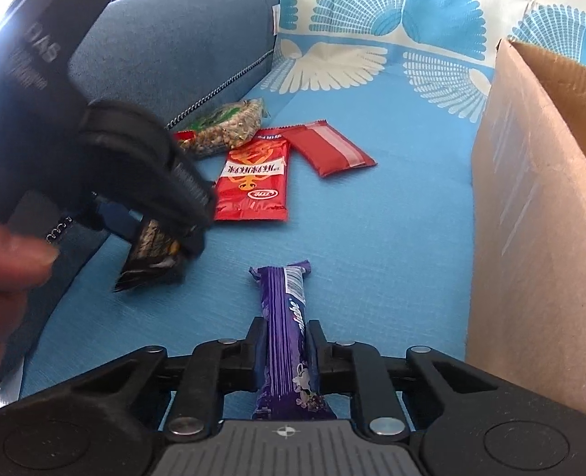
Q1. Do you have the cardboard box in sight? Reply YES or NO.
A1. YES.

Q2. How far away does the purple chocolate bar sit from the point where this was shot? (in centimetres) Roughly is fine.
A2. 14 cm.

